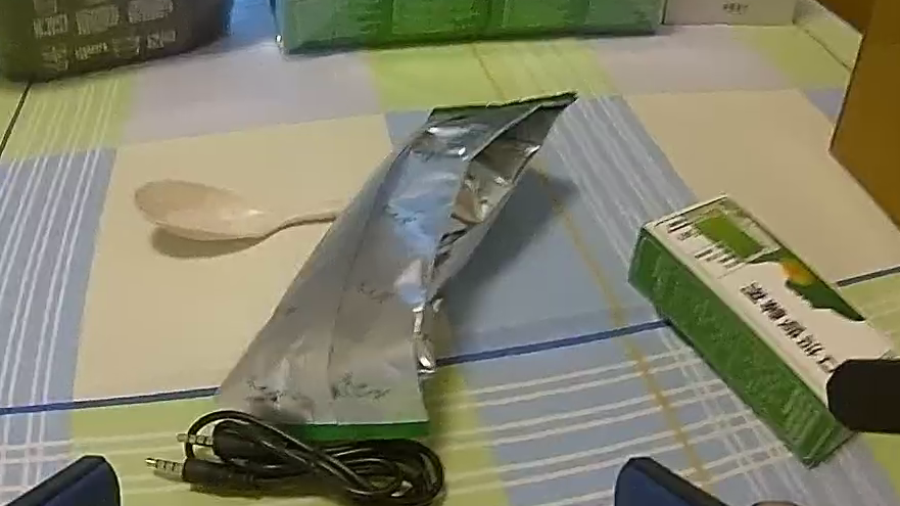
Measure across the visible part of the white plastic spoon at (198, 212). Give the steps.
Physical span ≈ 7.6 cm
Endpoints: (133, 204), (302, 225)
Span in the image = sqrt((302 - 133)^2 + (225 - 204)^2) = 170 px
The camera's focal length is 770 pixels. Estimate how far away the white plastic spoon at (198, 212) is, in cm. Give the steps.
Depth = focal length * physical span / span in the image = 770 * 7.6 / 170 = 34.4 cm
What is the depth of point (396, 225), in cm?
25.5
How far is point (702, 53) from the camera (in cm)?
48.2
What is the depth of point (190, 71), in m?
0.450
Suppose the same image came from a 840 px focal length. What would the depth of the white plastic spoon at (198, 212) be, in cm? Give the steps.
Depth = focal length * physical span / span in the image = 840 * 7.6 / 170 = 37.6 cm
